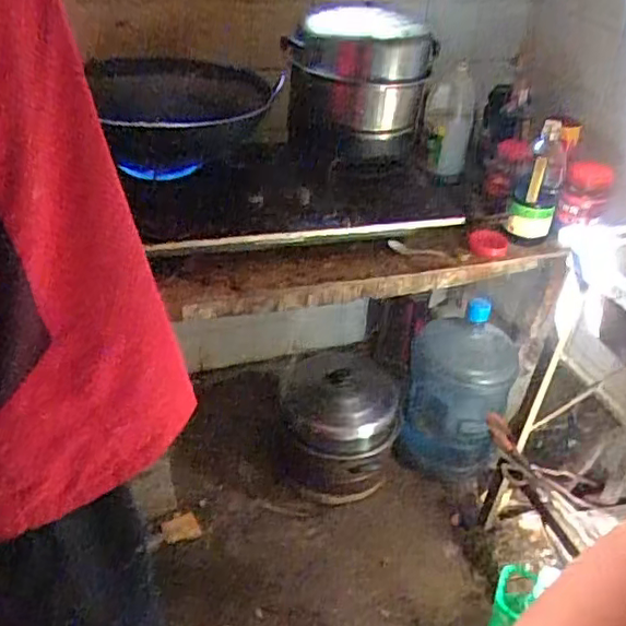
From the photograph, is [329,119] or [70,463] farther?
[329,119]

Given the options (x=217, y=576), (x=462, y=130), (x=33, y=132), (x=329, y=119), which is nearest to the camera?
(x=33, y=132)

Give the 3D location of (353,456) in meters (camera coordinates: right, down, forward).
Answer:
(0.101, 0.357, 1.664)

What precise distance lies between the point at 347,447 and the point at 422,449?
0.209 meters

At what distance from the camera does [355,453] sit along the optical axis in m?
1.662

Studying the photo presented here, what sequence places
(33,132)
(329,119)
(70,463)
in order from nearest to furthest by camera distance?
(33,132), (70,463), (329,119)

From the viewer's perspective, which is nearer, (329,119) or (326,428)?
(329,119)

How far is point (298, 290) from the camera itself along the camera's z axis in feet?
4.376

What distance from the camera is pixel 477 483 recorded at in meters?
1.793

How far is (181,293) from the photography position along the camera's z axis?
131.6 centimetres

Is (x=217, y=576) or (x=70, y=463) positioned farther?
(x=217, y=576)

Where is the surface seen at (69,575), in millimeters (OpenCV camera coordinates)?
(-541, 582, 1488)

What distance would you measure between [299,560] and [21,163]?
1.311 meters

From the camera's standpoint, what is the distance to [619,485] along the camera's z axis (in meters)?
1.660

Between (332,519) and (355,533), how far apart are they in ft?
0.233

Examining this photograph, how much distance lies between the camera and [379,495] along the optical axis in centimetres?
174.2

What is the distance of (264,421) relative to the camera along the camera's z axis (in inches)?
70.39

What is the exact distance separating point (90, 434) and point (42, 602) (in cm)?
102.0

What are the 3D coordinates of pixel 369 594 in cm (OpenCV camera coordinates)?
(13.2, 65.5, 154.8)

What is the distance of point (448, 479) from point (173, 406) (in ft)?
3.968

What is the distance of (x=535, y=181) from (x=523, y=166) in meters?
0.185

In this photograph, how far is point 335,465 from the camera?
65.46 inches

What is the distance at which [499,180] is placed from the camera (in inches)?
61.56
